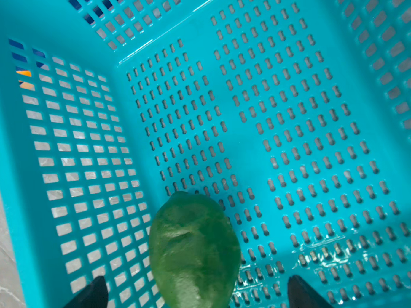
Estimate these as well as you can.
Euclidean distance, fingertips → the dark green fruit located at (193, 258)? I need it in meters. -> Approximately 0.031 m
